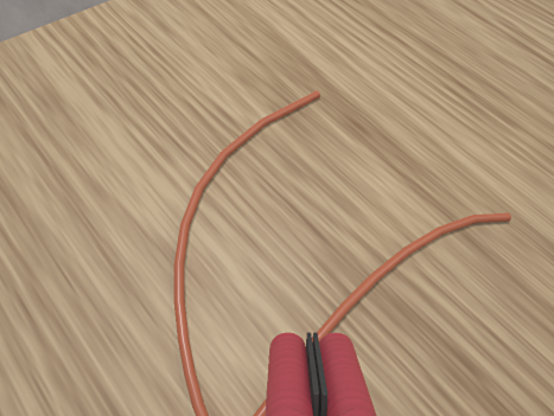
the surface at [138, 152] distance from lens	27 cm
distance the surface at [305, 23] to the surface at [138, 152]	19 cm
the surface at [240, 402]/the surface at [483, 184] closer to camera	The surface at [240, 402]
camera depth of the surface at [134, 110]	29 cm
